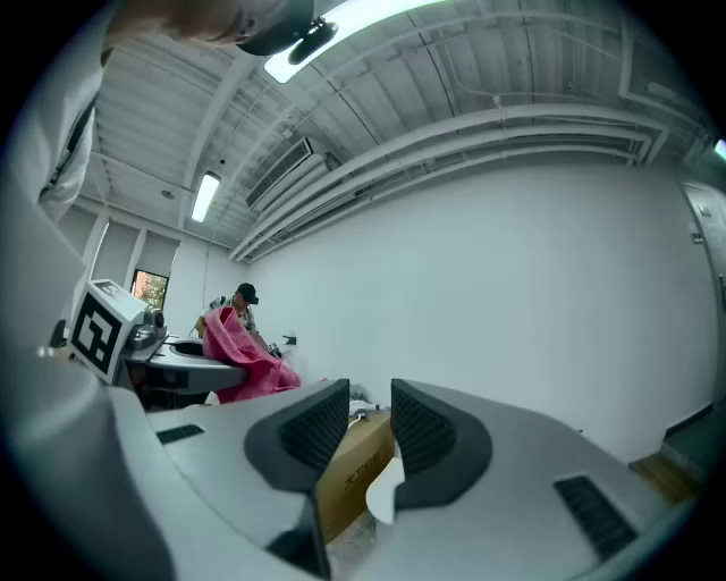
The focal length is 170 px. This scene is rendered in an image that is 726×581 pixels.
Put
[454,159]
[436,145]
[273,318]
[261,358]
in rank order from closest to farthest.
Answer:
1. [261,358]
2. [436,145]
3. [454,159]
4. [273,318]

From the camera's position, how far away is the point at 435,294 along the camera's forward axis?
1.179m

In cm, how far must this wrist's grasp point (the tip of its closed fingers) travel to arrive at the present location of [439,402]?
5.5

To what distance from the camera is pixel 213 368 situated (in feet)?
0.395

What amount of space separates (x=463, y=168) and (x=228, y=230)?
11.979ft

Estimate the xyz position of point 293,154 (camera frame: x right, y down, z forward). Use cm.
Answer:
(-67.5, -128.5, 127.8)

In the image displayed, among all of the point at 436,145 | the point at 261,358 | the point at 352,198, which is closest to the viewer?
the point at 261,358

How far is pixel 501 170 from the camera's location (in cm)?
100.6

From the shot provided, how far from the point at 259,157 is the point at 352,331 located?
82.37 inches

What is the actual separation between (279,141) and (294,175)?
15.37 inches

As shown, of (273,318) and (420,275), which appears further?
(273,318)

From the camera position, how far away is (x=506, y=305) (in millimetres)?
901

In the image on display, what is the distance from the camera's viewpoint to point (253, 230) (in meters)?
2.216

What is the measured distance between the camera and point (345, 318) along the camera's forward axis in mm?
1581

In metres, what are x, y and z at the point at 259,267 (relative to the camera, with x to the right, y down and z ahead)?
(-2.077, -0.488, 3.018)

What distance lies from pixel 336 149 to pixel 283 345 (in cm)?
235.5

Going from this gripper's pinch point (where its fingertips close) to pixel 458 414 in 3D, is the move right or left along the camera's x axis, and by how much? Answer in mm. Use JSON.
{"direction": "right", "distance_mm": 49}

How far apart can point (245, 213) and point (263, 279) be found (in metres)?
1.148

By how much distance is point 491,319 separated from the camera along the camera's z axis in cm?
93.9

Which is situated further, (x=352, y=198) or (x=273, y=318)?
(x=273, y=318)

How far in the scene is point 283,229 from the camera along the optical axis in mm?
2309

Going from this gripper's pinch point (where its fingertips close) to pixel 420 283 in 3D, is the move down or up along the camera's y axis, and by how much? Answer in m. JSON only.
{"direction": "up", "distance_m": 0.121}

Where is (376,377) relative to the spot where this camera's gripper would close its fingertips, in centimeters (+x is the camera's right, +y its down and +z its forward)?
(9.2, 62.9, 117.9)

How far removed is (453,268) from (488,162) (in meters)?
1.047

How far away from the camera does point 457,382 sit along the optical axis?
3.163 feet

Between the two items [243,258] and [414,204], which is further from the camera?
[243,258]

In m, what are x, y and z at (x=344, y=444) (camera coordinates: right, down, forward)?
(-0.107, 0.773, 0.697)
